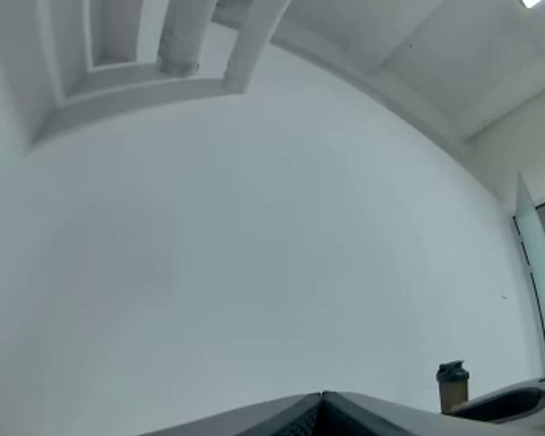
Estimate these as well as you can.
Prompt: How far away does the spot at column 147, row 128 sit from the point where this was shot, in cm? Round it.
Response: 68 cm

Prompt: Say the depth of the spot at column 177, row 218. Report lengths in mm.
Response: 592 mm

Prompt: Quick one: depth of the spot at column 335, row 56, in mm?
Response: 1786 mm

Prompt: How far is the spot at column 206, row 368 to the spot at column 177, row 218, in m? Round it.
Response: 0.35 m

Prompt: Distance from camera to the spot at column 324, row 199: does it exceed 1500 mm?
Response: no

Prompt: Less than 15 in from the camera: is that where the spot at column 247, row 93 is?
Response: no

